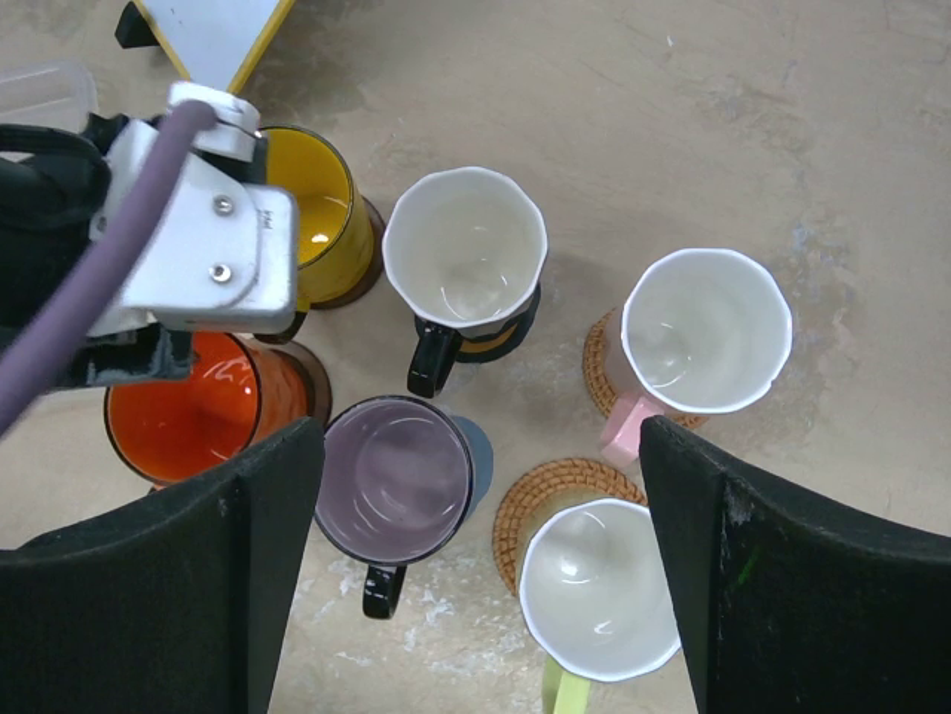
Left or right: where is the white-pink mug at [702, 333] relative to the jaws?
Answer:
Right.
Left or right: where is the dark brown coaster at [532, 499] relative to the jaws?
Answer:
Right.
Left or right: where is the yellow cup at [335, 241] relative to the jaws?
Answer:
Left.
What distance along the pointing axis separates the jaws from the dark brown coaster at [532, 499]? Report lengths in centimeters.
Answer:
9.2 centimeters.
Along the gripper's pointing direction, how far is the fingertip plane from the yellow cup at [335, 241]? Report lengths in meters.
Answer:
0.173 meters.
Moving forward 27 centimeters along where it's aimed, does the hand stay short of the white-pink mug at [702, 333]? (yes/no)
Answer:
No.
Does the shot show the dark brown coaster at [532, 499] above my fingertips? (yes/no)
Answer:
No.
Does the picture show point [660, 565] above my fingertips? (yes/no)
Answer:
No.
